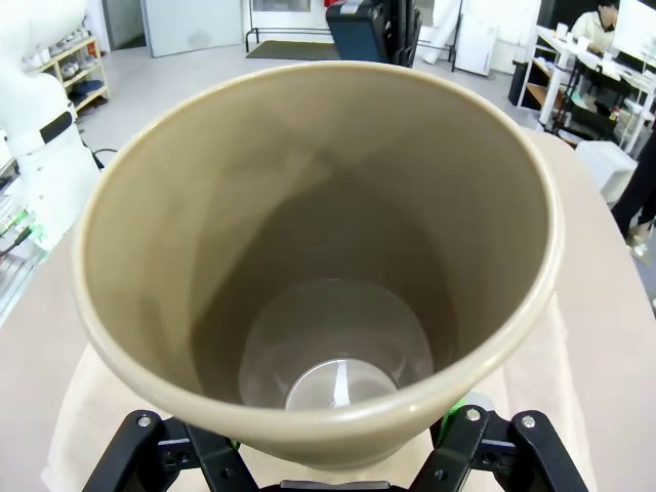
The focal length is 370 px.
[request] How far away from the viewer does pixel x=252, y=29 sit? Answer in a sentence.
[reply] The depth of pixel x=252, y=29 is 3.27 m.
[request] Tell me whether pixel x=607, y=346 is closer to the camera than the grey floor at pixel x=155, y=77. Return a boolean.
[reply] True
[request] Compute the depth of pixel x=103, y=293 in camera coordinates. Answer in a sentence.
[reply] The distance between the lens and pixel x=103, y=293 is 0.07 m.
